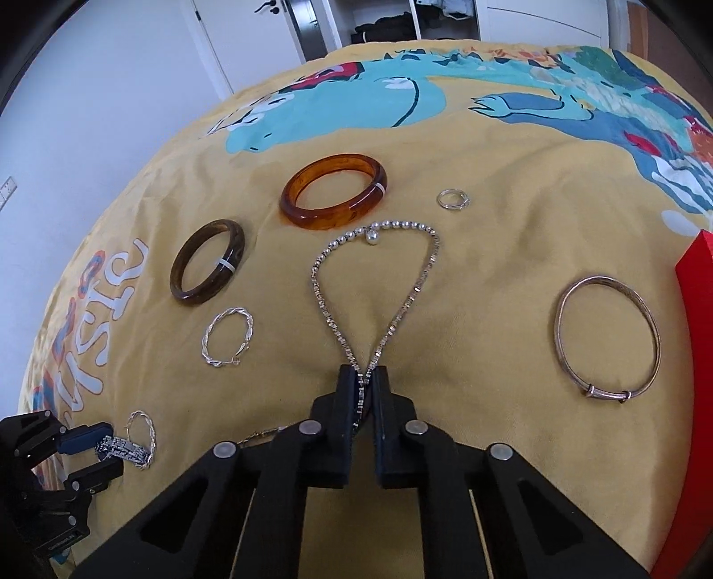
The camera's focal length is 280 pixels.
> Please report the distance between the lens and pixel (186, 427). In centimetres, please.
11.6 cm
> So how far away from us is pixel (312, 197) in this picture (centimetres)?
18.2 cm
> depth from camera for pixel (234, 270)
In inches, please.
6.6 in
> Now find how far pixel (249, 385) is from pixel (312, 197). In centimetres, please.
13.1 cm
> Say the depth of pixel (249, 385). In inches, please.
4.8 in
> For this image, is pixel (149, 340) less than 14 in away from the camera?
yes
